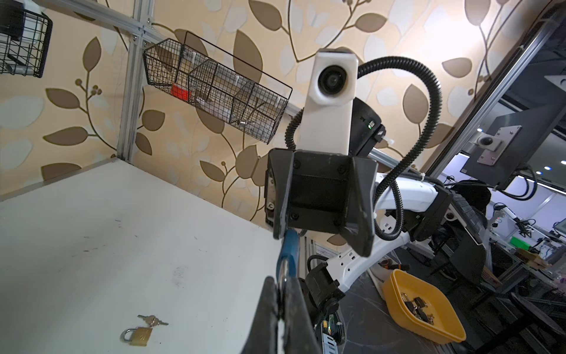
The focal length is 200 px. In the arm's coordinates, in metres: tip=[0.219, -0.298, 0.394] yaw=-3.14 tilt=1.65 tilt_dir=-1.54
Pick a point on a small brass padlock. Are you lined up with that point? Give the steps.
Small brass padlock: pixel (138, 339)
Going straight down, the gripper lands: below the image
Gap right in the image ≈ -0.117 m
Gap up in the image ≈ 0.157 m
Image right, in the arm's axes = (cos(yaw), sin(yaw)) = (cos(-3.14), sin(-3.14)) = (-1.000, -0.002)
Image up, in the arm's axes = (-sin(yaw), cos(yaw)) = (0.002, -1.000)
Move = gap right × image right + gap up × image up = -0.117 × (-1.000, -0.002) + 0.157 × (0.002, -1.000) = (0.117, -0.157) m
New position = tip + move = (0.219, -0.298) + (0.117, -0.157) = (0.336, -0.455) m
Length of the move = √(0.117² + (-0.157)²) = 0.196 m
Lined up (within 0.02 m)? 0.196 ≥ 0.02, so no
